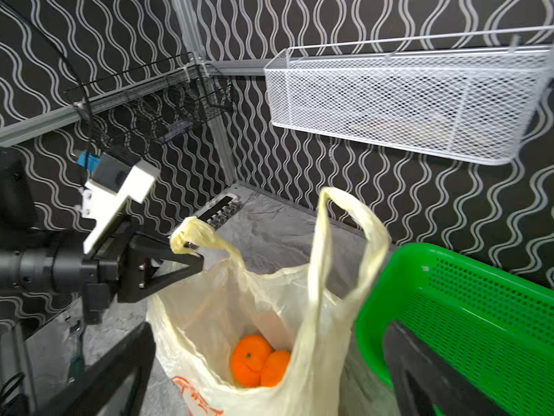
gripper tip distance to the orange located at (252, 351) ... 36.6 centimeters
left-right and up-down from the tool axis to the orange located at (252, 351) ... left by 3.5 centimeters and down by 30.9 centimeters
